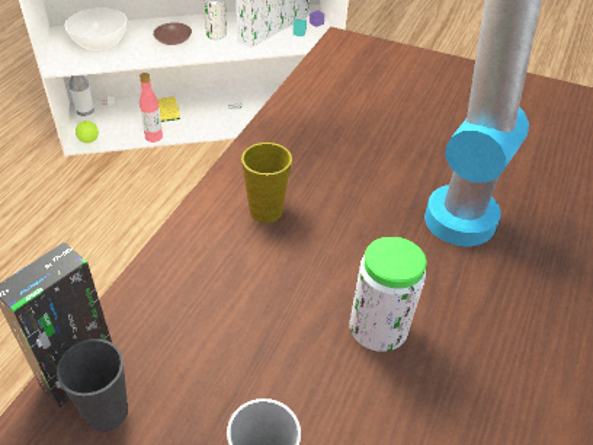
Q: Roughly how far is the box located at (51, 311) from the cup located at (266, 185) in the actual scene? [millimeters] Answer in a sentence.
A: The Euclidean distance from the box located at (51, 311) to the cup located at (266, 185) measures 351 millimeters.
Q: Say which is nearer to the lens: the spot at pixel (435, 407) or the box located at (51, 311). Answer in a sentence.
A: In the depth comparison of the spot at pixel (435, 407) and the box located at (51, 311), the closer one is the box located at (51, 311).
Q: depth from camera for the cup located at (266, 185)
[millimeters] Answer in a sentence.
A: The estimated depth of the cup located at (266, 185) from the camera is 849 millimeters.
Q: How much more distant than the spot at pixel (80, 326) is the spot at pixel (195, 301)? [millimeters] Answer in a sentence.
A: Seen from the camera, the spot at pixel (195, 301) lies further off than the spot at pixel (80, 326) by about 160 millimeters.
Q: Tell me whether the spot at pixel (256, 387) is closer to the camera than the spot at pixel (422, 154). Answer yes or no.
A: yes
